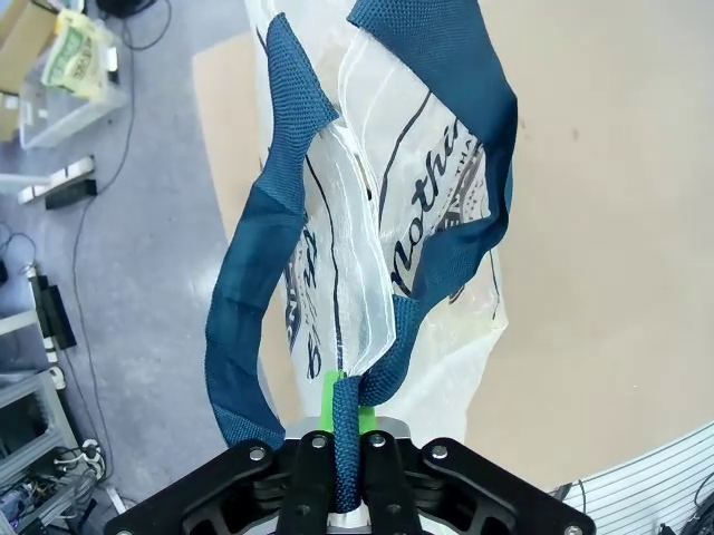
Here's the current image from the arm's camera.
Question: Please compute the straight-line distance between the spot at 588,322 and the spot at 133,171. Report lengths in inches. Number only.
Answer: 55.2

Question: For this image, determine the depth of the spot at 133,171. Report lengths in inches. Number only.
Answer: 47.4

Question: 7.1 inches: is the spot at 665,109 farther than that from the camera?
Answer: yes

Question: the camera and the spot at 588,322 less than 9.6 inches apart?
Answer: no

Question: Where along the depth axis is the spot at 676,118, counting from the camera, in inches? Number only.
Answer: 12.7

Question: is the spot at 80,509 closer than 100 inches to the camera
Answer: yes

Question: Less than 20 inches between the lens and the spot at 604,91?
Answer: yes

